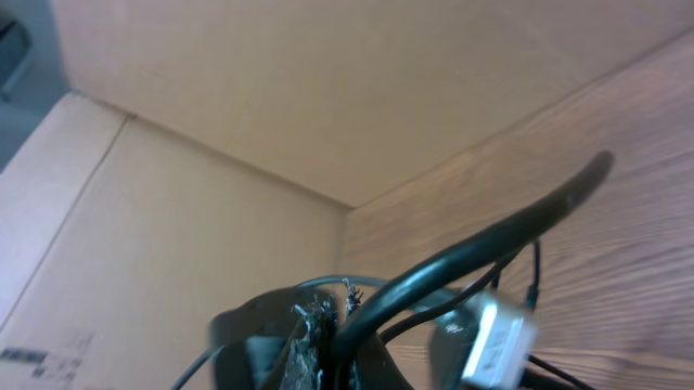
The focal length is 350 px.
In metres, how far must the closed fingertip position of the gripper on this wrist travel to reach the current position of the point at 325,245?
0.95

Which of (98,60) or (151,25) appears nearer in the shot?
(151,25)

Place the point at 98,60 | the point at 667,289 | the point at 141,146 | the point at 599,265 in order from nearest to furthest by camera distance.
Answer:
the point at 667,289 → the point at 599,265 → the point at 98,60 → the point at 141,146

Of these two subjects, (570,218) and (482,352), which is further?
(570,218)

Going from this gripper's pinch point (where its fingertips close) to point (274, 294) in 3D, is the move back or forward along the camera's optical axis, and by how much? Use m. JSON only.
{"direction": "forward", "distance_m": 0.115}

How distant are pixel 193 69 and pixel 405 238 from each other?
1.812 ft

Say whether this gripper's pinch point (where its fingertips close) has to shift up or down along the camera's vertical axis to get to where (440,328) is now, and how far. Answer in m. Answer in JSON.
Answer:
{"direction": "down", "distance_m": 0.040}

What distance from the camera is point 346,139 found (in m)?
0.74

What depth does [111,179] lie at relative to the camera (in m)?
0.79

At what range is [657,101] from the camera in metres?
0.44

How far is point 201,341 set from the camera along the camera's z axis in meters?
0.78

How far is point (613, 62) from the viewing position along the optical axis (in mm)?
487

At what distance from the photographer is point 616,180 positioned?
0.45m

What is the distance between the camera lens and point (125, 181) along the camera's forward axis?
0.80 metres

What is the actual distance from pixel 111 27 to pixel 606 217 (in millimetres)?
786

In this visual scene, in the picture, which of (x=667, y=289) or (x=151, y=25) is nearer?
(x=667, y=289)

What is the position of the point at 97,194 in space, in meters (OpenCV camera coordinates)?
(-0.539, 0.003, 0.761)

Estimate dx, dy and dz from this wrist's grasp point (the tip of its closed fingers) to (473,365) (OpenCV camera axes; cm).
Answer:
(6.3, 4.9, 7.5)

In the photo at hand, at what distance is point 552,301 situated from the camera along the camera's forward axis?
0.47m

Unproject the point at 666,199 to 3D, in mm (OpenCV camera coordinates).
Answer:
(366, 8, 395)

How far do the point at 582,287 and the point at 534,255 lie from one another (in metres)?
0.08

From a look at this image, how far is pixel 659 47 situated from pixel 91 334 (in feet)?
3.42

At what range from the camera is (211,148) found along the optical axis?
3.052ft

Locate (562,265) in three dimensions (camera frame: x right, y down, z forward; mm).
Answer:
(296, 99, 473)

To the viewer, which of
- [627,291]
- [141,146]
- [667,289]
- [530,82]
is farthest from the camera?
[141,146]

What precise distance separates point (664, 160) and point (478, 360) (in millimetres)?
410

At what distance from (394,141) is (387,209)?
241 mm
